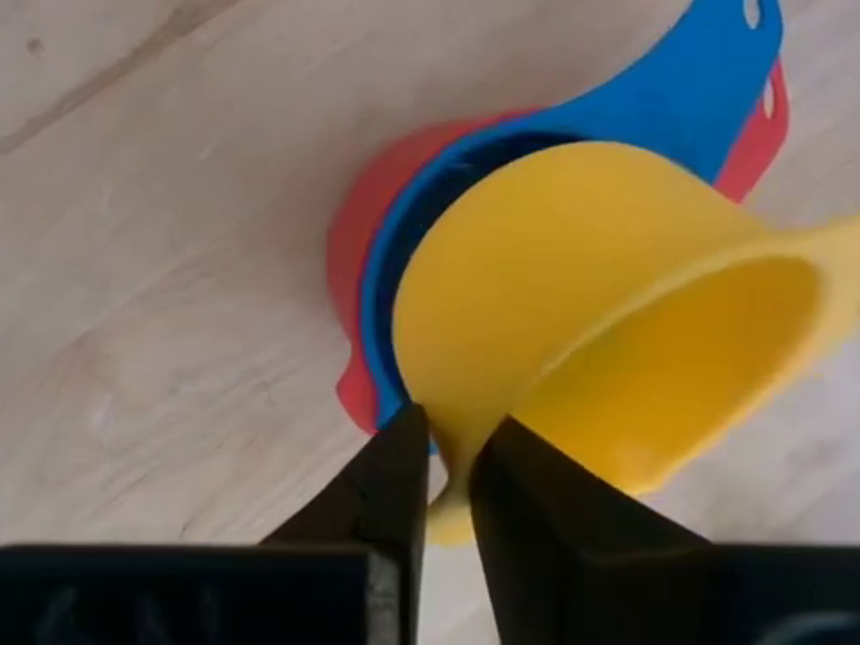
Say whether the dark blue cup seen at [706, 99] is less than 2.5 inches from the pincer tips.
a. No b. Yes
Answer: a. No
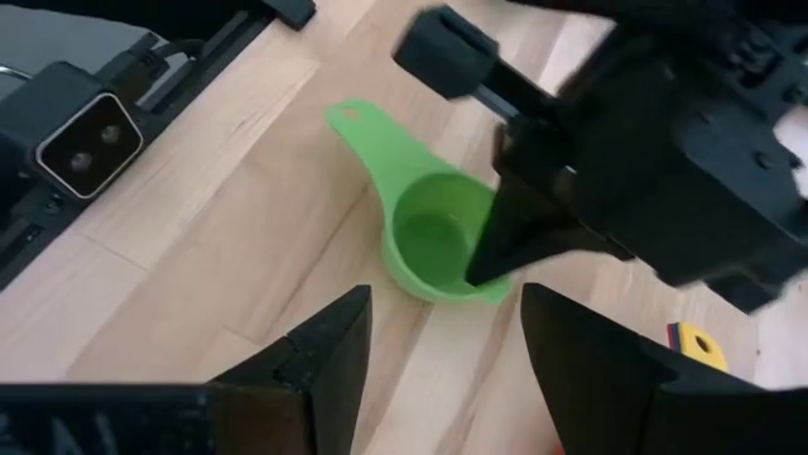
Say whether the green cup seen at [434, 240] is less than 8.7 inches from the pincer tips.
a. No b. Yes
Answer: b. Yes
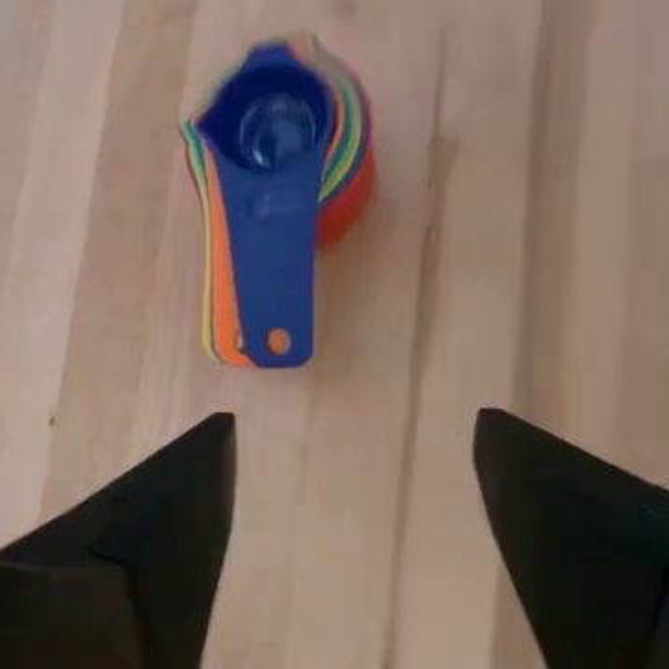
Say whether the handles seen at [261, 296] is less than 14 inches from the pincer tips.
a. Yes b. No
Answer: a. Yes
